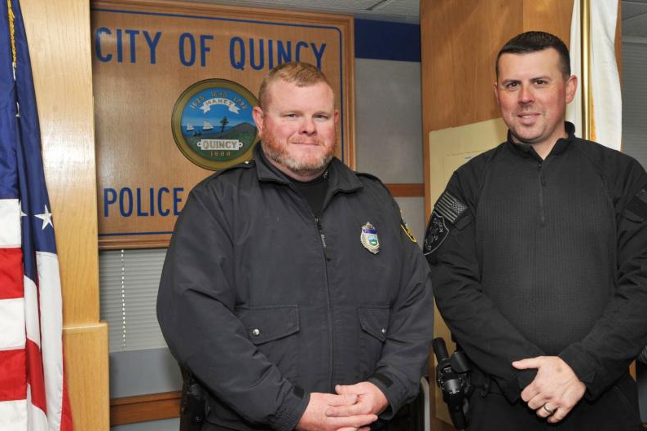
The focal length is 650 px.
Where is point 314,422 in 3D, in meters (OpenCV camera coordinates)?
(-0.02, 0.50, 1.55)

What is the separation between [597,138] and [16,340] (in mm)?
2047

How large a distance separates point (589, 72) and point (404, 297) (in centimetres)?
121

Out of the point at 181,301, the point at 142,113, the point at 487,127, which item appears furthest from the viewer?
the point at 142,113

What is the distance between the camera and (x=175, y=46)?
335 cm

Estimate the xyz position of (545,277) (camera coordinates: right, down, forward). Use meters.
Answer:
(0.63, 0.18, 1.82)

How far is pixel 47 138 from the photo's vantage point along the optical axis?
192 centimetres

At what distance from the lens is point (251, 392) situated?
59.9 inches

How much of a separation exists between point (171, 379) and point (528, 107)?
2321 mm

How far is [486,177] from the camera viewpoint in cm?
198

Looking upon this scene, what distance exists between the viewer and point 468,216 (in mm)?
1951

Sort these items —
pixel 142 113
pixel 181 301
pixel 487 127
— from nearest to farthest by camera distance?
pixel 181 301
pixel 487 127
pixel 142 113

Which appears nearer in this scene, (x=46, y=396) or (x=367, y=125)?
(x=46, y=396)

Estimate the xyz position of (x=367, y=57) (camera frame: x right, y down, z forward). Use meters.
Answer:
(0.26, -0.91, 3.73)

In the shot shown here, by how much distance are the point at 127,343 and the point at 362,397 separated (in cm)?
203

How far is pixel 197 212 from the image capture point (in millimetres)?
1680

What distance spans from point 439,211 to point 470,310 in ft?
1.14

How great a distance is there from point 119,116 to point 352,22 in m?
1.39

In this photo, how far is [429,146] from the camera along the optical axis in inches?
119

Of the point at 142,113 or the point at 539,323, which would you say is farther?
the point at 142,113

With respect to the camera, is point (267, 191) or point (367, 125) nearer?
point (267, 191)

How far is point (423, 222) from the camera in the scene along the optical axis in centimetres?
386

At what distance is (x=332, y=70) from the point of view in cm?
364
